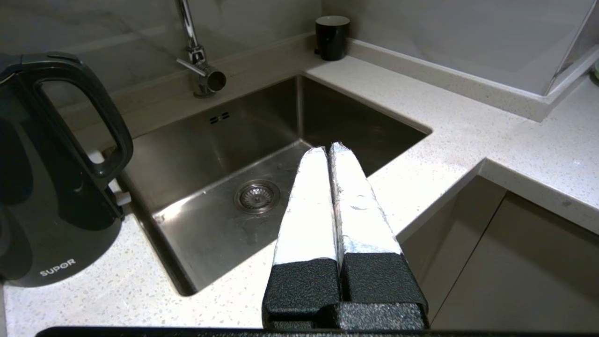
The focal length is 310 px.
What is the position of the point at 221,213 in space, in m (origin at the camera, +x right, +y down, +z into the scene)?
(-0.191, 0.099, 0.731)

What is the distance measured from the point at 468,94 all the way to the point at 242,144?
55.0 cm

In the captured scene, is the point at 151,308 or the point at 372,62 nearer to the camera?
the point at 151,308

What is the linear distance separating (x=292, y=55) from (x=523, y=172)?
653mm

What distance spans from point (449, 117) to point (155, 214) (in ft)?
2.24

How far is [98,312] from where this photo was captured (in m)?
0.33

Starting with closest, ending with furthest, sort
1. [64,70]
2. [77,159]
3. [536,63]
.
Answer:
[64,70] < [77,159] < [536,63]

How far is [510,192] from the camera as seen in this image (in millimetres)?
511

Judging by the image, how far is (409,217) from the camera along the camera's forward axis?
421mm

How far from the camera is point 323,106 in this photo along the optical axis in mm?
800

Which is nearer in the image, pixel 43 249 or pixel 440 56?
pixel 43 249

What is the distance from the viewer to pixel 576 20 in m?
0.49

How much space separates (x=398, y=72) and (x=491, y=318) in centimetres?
62.8

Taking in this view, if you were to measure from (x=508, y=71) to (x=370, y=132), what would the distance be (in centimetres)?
29.3

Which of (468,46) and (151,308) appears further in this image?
(468,46)

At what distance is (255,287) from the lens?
34.5cm

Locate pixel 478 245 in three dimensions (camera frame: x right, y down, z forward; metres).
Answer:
(0.367, 0.151, 0.620)

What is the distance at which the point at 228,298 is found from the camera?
0.34m

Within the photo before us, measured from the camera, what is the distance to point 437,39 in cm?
67.4

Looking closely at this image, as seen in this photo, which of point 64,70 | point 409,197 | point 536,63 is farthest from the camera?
point 536,63

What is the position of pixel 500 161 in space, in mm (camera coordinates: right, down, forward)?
(333, -18, 502)

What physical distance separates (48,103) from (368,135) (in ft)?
1.93

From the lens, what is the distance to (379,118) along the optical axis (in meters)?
0.67
